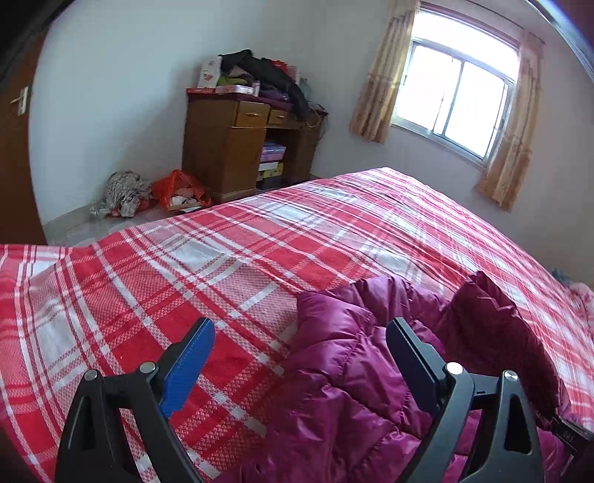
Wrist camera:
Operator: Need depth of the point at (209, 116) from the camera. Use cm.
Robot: 119.4
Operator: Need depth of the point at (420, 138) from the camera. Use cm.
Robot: 155.9
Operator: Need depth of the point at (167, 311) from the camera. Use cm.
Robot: 14.5
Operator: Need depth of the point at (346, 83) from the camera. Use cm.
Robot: 163.7
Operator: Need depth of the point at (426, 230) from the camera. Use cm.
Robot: 42.7
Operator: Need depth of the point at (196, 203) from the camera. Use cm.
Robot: 130.4
